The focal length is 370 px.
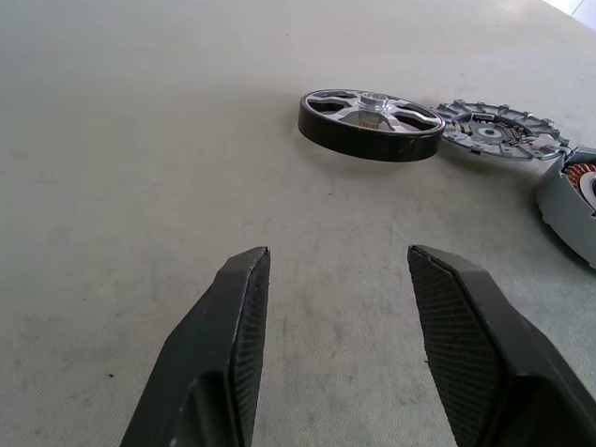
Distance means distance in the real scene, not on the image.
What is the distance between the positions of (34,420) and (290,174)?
5.97 inches

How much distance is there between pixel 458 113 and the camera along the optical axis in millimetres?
272

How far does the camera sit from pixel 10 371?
0.12m

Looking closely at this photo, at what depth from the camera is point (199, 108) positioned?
0.756ft

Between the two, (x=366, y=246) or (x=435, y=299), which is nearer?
(x=435, y=299)

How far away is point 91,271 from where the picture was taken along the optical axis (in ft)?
0.48

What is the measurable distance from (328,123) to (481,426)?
0.16 metres

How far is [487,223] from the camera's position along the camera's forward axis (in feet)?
0.70

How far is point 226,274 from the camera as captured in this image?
0.08 meters

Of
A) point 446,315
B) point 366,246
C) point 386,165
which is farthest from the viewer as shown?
point 386,165

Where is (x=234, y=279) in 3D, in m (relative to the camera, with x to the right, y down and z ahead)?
(-0.014, 0.012, 0.080)

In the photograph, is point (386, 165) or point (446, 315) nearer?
point (446, 315)

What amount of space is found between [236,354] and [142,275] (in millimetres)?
102

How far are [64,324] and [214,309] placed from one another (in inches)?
3.70

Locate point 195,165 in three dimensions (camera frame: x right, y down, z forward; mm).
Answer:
(-55, -31, 197)

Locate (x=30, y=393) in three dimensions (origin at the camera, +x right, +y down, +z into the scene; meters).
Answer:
(-0.086, 0.055, 0.116)

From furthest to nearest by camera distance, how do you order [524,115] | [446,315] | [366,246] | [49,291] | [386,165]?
[524,115] → [386,165] → [366,246] → [49,291] → [446,315]

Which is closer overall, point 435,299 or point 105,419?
point 435,299

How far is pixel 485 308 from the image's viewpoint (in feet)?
0.22

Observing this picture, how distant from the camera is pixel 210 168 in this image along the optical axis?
0.650 feet

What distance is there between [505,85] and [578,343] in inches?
10.36

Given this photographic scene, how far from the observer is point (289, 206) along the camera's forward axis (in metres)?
0.19

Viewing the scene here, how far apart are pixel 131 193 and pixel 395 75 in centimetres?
23.6
